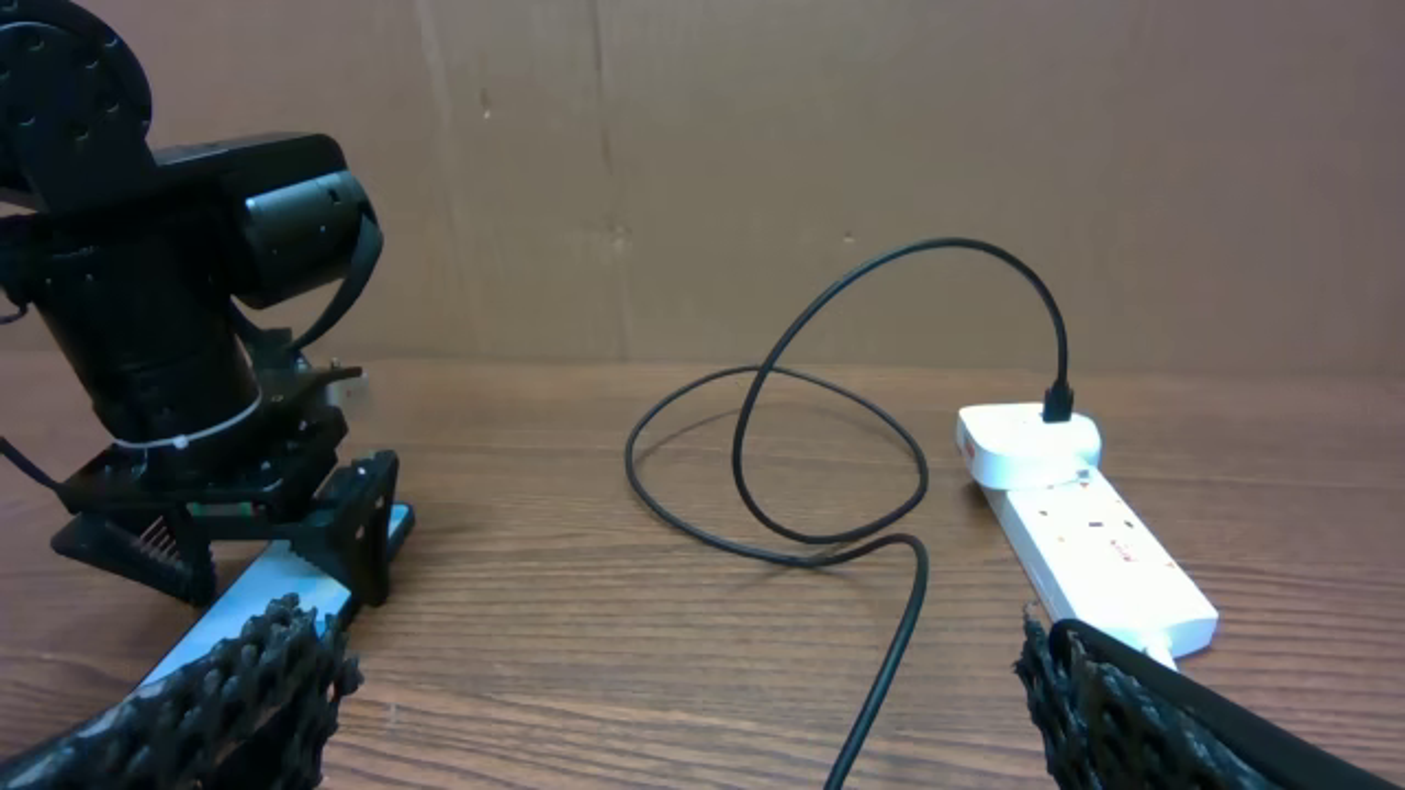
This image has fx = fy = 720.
Operator: Can you estimate how long the socket at (x=1098, y=547) is? Measure in millimetres.
Robot: roughly 106 millimetres
Operator: What is the depth value of the adapter at (x=1028, y=446)? Measure in millimetres.
Robot: roughly 387 millimetres
Operator: Camera-to-socket at (x=1098, y=547) range? Measure in millimetres.
Robot: roughly 347 millimetres
